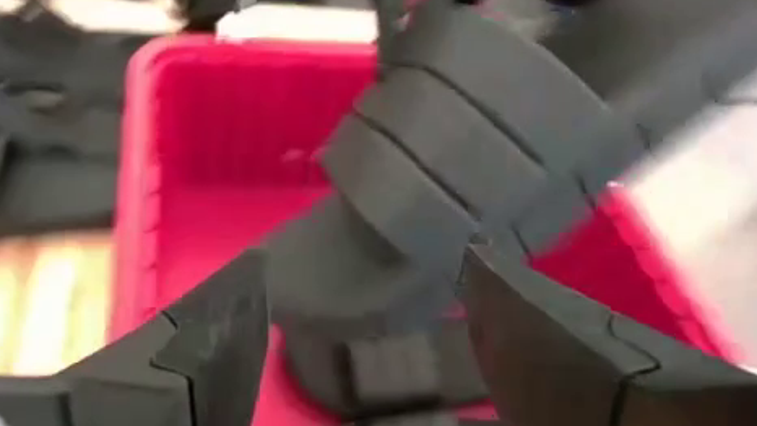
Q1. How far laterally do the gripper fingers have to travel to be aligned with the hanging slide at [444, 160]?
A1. Estimate: 4.2 centimeters right.

